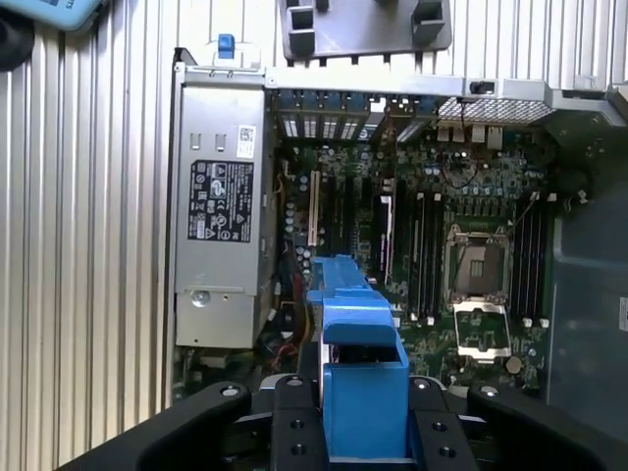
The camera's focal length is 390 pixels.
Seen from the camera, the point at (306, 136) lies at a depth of 0.448 m.
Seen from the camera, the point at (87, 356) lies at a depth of 0.495 m.
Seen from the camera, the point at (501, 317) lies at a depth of 0.470 m.
